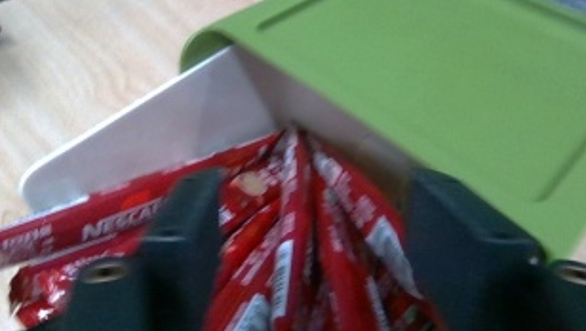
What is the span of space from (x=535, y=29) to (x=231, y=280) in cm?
16.3

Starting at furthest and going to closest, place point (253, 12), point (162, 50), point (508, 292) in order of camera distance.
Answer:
point (162, 50) → point (253, 12) → point (508, 292)

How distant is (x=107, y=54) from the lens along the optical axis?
1.156ft

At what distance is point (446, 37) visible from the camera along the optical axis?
17.2 cm

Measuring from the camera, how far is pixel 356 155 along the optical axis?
204 mm

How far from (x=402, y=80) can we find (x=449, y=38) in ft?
0.122

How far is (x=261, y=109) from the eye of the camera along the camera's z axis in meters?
0.210

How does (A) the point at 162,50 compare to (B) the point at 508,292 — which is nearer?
(B) the point at 508,292

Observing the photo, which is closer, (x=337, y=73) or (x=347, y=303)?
(x=347, y=303)

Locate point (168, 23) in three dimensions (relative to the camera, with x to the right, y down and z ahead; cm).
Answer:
(-11.7, -13.2, 38.6)

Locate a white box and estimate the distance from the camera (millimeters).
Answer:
(156,134), 166 millimeters

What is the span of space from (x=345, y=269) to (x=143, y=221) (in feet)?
0.276

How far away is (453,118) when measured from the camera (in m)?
0.140

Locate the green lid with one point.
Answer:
(459, 77)

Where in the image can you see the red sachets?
(299,276)

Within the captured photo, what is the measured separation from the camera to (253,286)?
137 mm

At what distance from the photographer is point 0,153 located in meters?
0.277

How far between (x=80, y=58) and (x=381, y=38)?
284mm

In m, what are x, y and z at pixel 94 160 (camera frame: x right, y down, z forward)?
(-0.074, -0.002, 0.149)

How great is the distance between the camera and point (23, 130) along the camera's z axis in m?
0.292
